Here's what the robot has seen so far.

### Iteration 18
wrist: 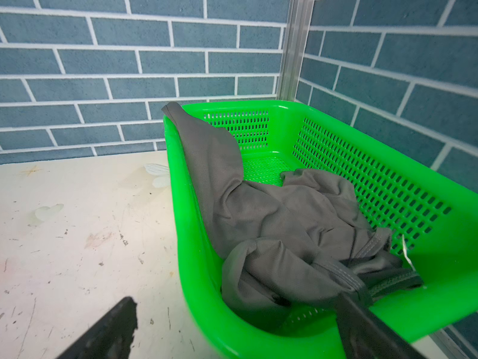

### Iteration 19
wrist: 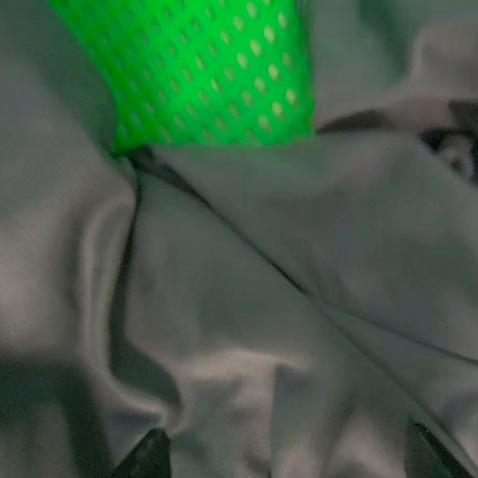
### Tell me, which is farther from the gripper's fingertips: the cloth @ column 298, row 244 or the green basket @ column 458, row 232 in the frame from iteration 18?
green basket

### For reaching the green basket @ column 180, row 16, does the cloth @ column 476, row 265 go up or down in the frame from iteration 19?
up

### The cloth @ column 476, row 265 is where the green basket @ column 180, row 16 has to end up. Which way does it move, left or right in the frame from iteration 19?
right

